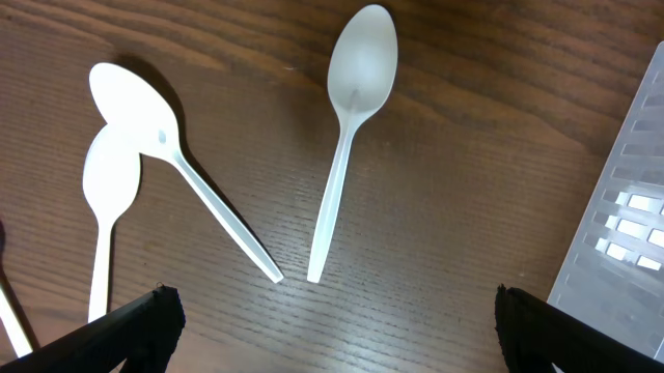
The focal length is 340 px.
the white perforated plastic tray at (x=607, y=290) horizontal side vs hand ... right
the white spoon at (x=111, y=169) horizontal side vs hand ... left
axial distance tip to the white spoon at (x=111, y=169) (millimetres) ... 127
